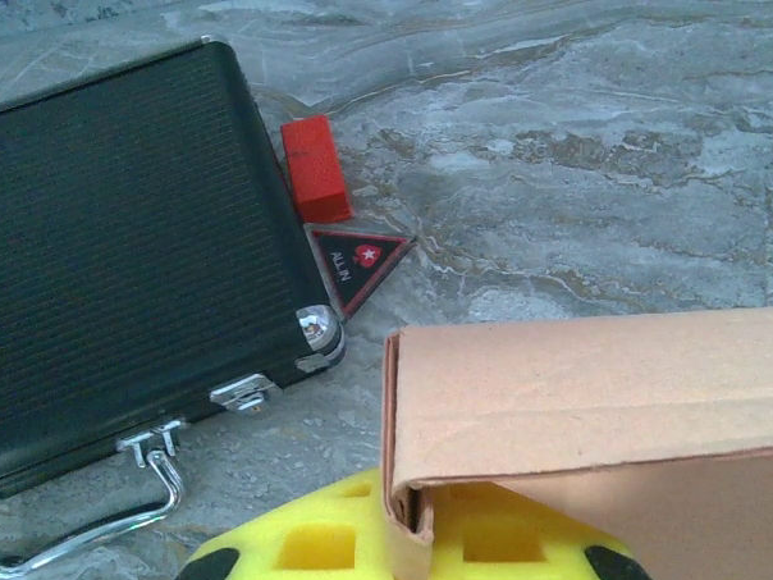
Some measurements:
<question>To tow the chrome latch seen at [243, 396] toward the nearer side edge of the picture, do you pull it left?</question>
<answer>yes</answer>
<question>Counting pixel rows from the top of the image, which of the chrome latch or the black-and-red triangular tag seen at [357, 259] has the higher row index?</question>
<answer>the chrome latch</answer>
<question>Is a small rightward camera yaw a good way to centre the black case seen at [155, 281]?</question>
<answer>no</answer>
